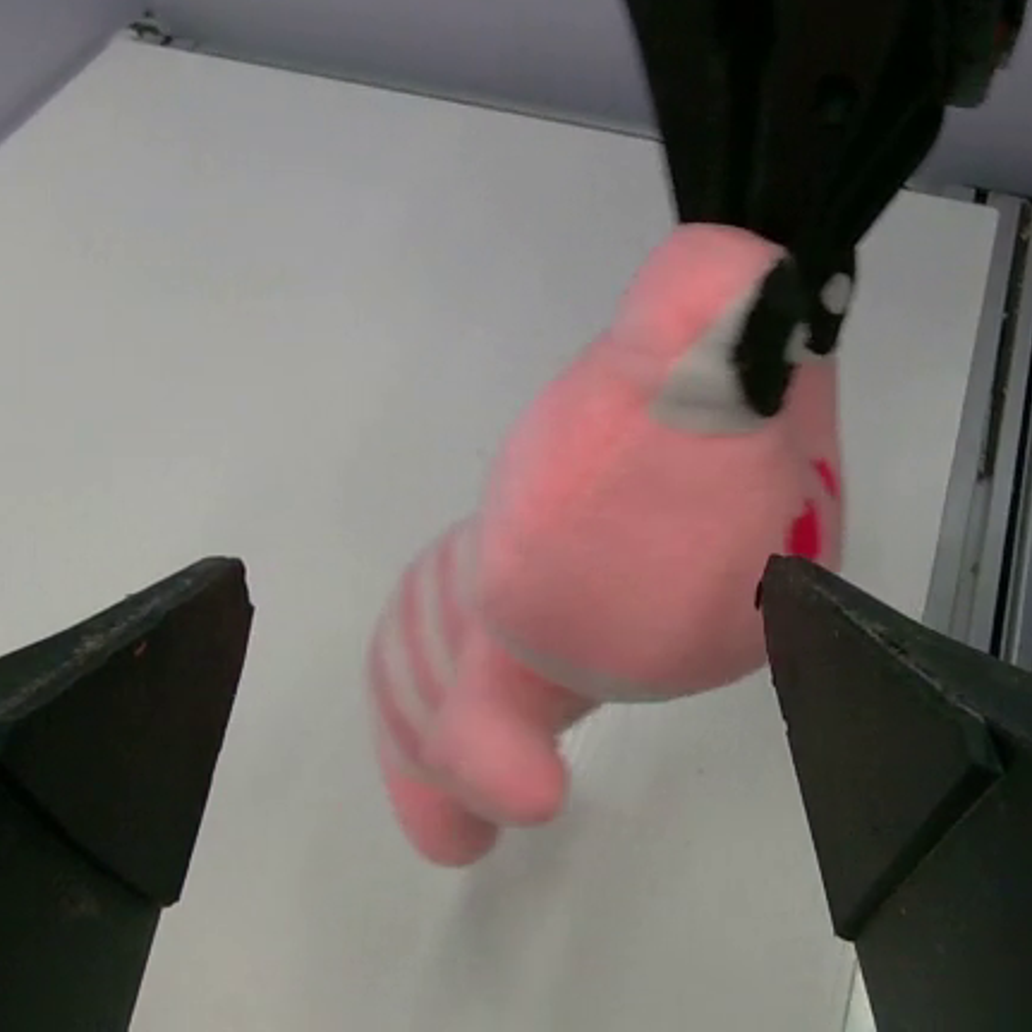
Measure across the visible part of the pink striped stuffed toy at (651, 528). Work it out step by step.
Real size ≈ 18.4 cm
Opposite edges: (414, 842), (845, 273)
Apparent size = √((845 - 414)² + (842 - 273)²) = 714 px
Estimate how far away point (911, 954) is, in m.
0.093
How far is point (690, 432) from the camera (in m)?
0.172
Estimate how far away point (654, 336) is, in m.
0.166
